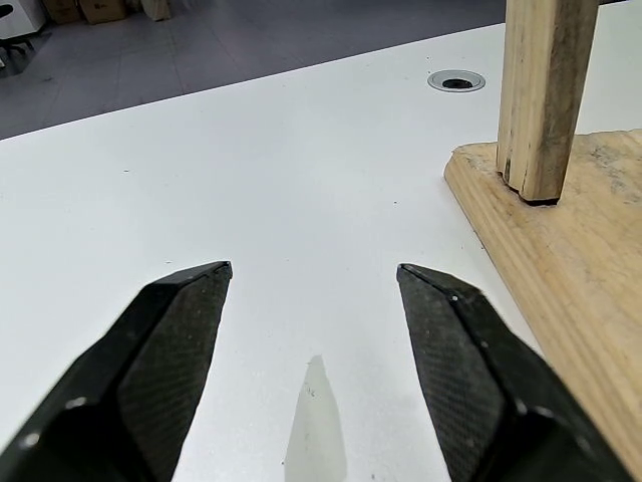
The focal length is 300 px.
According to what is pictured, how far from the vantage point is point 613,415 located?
11.3 cm

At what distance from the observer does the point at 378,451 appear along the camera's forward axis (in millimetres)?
123

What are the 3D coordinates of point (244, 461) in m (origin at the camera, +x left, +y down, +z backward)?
(0.031, 0.084, -0.125)

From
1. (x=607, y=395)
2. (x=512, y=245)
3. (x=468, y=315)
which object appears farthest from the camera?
(x=512, y=245)

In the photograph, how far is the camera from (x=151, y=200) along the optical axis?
241 millimetres

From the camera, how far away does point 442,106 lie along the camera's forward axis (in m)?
0.312

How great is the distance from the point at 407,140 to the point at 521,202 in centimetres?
13.0

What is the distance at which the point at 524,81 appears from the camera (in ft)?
0.504

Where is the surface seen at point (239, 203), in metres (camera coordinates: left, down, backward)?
(0.063, -0.041, -0.233)

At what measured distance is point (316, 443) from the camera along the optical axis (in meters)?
0.127

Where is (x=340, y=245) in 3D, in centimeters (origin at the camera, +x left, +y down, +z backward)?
(-1.3, -0.7, -19.6)

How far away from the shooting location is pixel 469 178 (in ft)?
0.647

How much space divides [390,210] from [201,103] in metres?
0.273

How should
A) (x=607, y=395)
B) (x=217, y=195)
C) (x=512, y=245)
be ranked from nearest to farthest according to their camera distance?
(x=607, y=395) → (x=512, y=245) → (x=217, y=195)

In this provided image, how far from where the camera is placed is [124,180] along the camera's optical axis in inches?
10.31

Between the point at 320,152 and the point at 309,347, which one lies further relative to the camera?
the point at 320,152

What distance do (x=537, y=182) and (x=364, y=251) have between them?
101mm

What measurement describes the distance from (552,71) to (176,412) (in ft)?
0.639

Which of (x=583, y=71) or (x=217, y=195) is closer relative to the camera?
(x=583, y=71)

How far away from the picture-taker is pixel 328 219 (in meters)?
0.213

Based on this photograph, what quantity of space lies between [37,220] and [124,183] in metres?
0.068

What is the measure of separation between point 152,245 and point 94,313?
0.055m

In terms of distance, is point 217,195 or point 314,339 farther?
point 217,195
